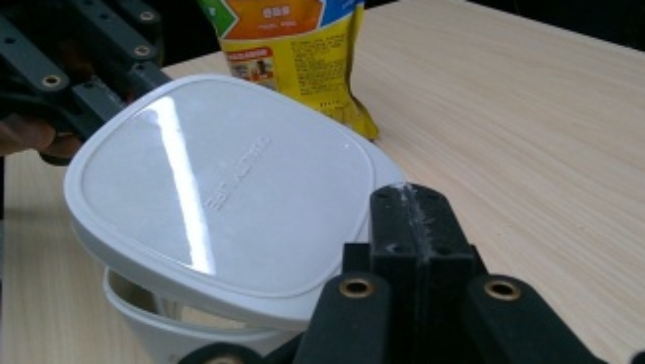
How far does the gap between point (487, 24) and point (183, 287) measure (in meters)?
0.553

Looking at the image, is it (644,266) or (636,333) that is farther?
(644,266)

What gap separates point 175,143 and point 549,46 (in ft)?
1.545

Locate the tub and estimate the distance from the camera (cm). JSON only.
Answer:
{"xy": [169, 335], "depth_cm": 9.8}

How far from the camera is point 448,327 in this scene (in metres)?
0.074

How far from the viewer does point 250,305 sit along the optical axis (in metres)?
0.091

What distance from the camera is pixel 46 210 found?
0.345 metres

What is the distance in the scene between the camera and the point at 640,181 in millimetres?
282

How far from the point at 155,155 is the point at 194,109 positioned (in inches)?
0.87

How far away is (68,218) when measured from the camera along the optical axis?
333 millimetres

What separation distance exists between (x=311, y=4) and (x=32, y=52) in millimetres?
163

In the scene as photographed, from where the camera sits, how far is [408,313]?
0.076 m

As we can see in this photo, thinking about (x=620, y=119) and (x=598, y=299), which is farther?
(x=620, y=119)

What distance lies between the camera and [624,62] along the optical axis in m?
0.421

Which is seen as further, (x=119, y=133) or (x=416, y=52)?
(x=416, y=52)

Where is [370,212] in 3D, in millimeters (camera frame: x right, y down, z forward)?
(11, 7, 94)

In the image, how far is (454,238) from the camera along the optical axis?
7.9cm

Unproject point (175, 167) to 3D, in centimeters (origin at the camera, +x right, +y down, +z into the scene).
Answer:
(-4.5, -0.4, 13.6)
